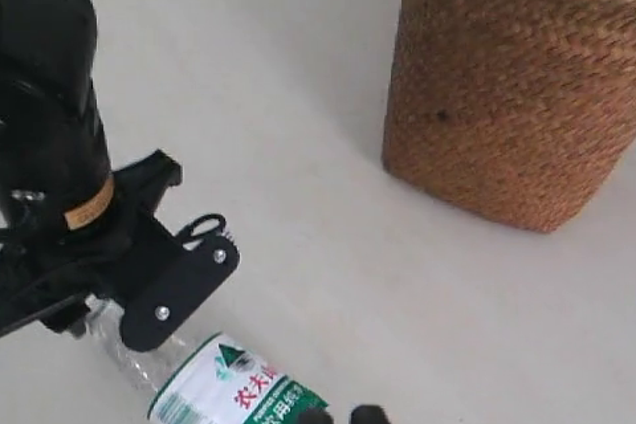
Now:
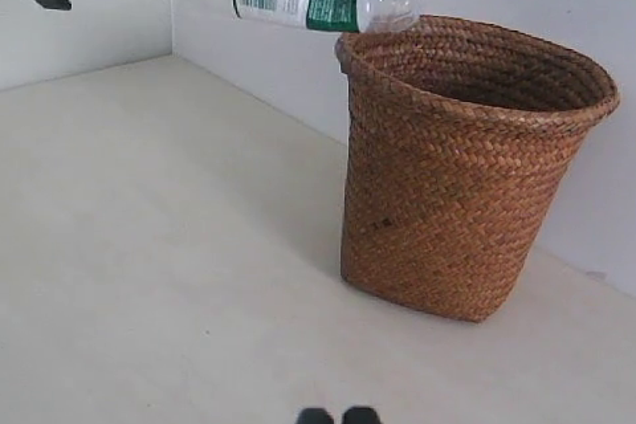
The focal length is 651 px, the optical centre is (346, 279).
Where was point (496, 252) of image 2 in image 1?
[584, 161]
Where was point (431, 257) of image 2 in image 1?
[497, 163]
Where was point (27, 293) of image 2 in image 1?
hidden
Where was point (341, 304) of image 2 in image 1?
[379, 201]
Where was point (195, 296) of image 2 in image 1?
[203, 186]
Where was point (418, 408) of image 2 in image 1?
[461, 352]
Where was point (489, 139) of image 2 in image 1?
[605, 25]
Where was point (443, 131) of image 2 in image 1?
[537, 8]
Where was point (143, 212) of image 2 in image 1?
[142, 58]
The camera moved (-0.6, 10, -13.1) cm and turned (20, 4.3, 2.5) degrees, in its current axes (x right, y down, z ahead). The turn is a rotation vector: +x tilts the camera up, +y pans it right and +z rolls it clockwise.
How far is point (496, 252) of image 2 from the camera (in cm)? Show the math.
Same point in image 1: (584, 161)
Lens distortion: small
Corrected for the turn = (584, 161) rotated by (-20, -4.3, -2.5) degrees = (528, 382)
Shift in y = 382 − 252 = 130 px
Pixels from centre = 382 − 279 = 103 px
Depth = (focal length × move down − pixels from centre × move ahead) / shift = (651 × 10 − 103 × (-13.1)) / 130 = (6510 − (-1349.3)) / 130 = 7859.3 / 130 = 60.5 cm
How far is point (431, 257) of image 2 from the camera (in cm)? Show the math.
Same point in image 1: (497, 163)
Lens distortion: small
Corrected for the turn = (497, 163) rotated by (-20, -4.3, -2.5) degrees = (445, 387)
Shift in y = 387 − 257 = 130 px
Pixels from centre = 387 − 279 = 108 px
Depth = (focal length × move down − pixels from centre × move ahead) / shift = (651 × 10 − 108 × (-13.1)) / 130 = (6510 − (-1414.8)) / 130 = 7924.8 / 130 = 61.0 cm
